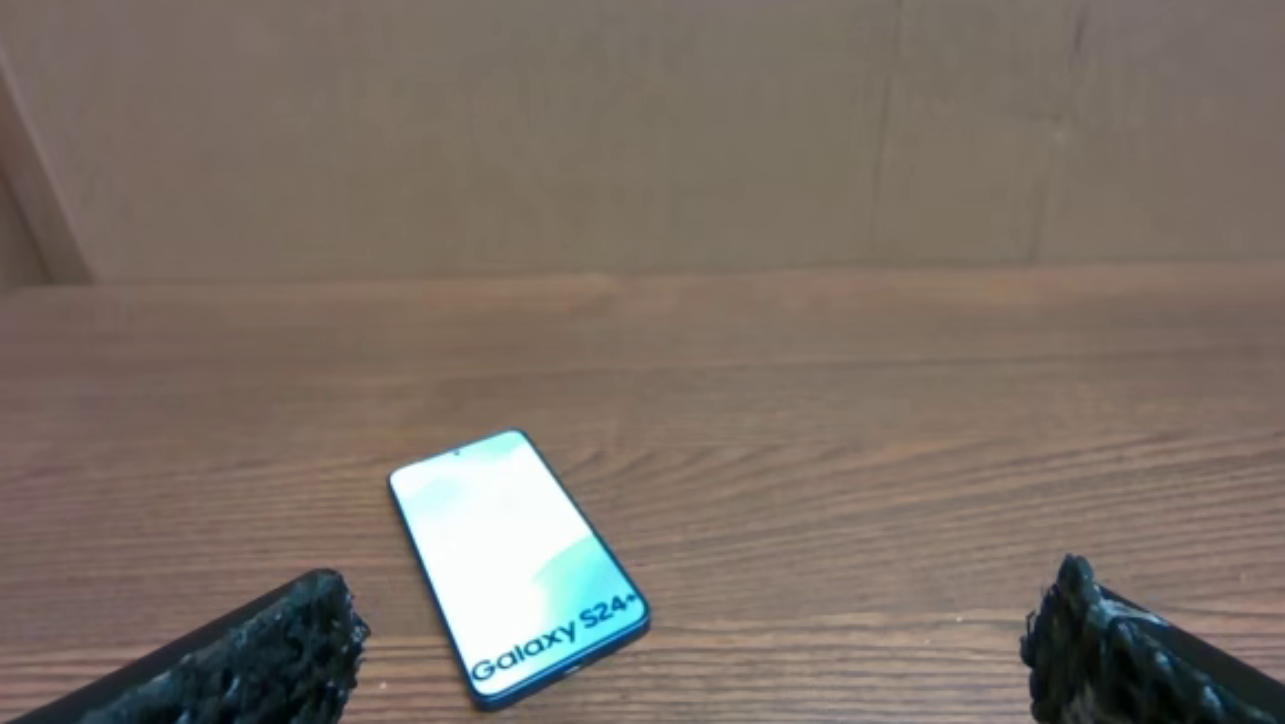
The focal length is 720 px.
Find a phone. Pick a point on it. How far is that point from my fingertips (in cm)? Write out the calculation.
Where the fingertips would meet: pixel (700, 611), depth ~ 9.5 cm
Phone: pixel (540, 600), depth ~ 30.0 cm
Ahead = object depth - fingertip depth = 30.0 - 9.5 = 20.5 cm
Right of the fingertips ~ -6.9 cm
Down from the fingertips ~ 6.8 cm
Distance = sqrt(ahead**2 + right**2 + down**2) = sqrt(20.5**2 + (-6.9)**2 + 6.8**2) = 22.7 cm
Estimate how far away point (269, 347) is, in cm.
51.4
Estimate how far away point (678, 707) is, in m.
0.268
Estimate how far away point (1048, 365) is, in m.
0.480
